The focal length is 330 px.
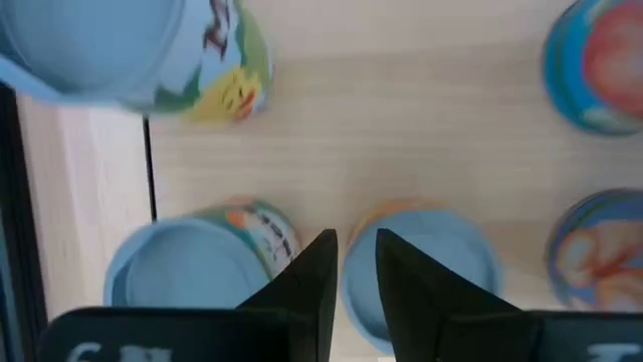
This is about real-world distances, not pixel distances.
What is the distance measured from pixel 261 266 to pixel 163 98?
65 mm

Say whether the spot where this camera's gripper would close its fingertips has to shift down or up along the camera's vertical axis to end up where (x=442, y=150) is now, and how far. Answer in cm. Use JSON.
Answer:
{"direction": "up", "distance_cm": 3.6}

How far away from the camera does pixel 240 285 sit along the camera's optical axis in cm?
12.5

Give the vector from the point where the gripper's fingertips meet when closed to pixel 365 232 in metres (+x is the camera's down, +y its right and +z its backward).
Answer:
(0.005, 0.010, -0.050)

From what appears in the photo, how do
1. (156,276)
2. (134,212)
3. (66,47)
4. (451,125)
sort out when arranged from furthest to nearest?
(134,212) > (451,125) > (156,276) > (66,47)

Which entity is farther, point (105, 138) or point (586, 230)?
point (105, 138)

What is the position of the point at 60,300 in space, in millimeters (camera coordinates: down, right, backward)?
(86, -196, -239)

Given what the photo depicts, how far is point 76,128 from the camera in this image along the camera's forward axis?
0.729 ft

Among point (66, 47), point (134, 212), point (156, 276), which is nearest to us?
point (66, 47)

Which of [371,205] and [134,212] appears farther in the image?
[134,212]

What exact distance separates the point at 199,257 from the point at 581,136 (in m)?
0.181

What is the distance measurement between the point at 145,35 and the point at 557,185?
0.594ft

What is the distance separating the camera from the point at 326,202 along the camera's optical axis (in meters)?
0.171

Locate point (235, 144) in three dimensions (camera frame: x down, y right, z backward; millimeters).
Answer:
(-22, -48, -174)

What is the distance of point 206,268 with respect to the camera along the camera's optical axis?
0.420ft

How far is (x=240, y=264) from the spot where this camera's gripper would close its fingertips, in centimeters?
4.5

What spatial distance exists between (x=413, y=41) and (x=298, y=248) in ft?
0.387

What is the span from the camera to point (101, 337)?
0.036 metres

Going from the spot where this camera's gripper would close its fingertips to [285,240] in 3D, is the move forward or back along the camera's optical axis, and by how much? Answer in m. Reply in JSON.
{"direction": "forward", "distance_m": 0.042}

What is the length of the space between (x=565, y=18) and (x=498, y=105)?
1.73 inches

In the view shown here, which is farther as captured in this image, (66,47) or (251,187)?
(251,187)

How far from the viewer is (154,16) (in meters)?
0.088

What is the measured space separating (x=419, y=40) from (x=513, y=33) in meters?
0.044

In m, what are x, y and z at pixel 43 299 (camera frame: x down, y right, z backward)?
(0.085, -0.209, -0.240)

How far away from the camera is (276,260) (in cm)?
13.0

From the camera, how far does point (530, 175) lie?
0.517 feet

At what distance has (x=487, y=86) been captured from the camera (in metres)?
0.156
